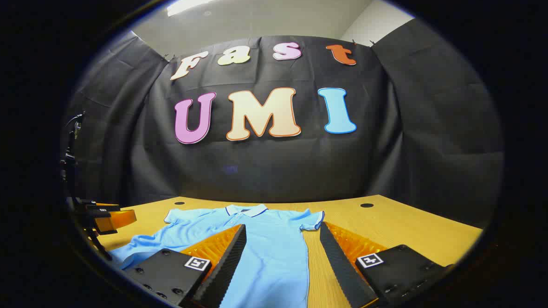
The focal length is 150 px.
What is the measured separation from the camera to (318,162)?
64.9 cm

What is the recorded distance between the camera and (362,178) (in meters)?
0.620

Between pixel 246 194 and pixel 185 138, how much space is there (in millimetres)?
466

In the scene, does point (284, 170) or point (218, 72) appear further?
point (218, 72)

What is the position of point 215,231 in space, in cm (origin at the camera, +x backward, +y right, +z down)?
(-32.9, -16.4, 23.4)

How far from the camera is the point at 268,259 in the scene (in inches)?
8.60

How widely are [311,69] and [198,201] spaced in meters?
1.034

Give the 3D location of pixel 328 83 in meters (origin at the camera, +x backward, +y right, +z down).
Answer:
(-0.703, 0.294, -0.453)

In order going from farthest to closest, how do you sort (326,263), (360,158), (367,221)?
(360,158)
(367,221)
(326,263)

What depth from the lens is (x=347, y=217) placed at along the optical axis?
377 mm

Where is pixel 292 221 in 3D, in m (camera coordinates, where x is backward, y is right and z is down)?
(-0.402, 0.054, 0.232)

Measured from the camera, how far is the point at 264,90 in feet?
2.411

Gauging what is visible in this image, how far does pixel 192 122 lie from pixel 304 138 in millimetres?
595

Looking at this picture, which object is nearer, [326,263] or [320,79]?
[326,263]

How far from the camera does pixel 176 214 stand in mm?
416

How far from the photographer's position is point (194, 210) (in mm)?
492

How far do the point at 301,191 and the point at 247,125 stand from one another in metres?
0.442

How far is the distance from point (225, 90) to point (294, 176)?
635mm

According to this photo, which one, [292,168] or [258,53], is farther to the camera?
[258,53]

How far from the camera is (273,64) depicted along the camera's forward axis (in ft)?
2.496

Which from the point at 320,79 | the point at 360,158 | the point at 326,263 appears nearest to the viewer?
the point at 326,263

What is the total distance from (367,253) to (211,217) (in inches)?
19.49

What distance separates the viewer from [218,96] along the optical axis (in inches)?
28.41
